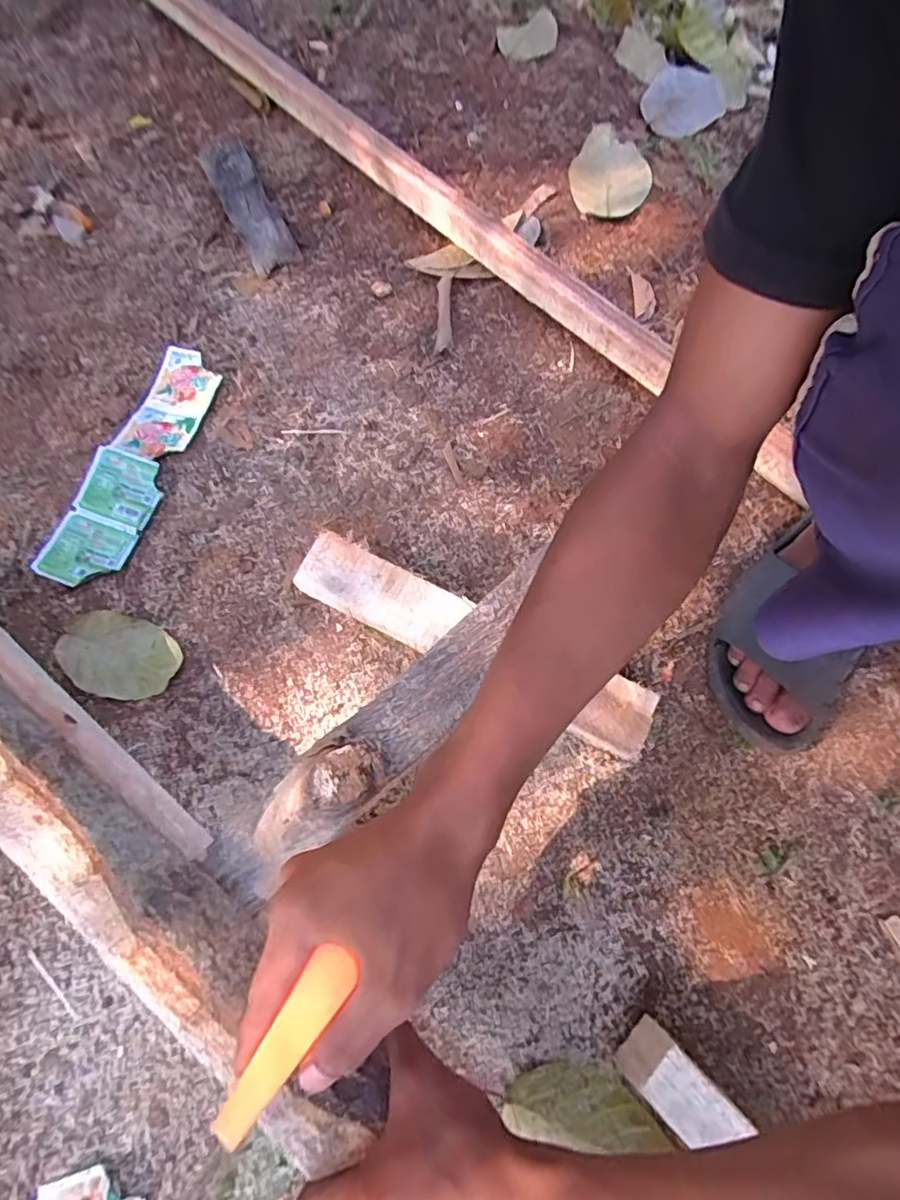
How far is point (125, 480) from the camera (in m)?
0.550
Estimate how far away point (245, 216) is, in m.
0.671
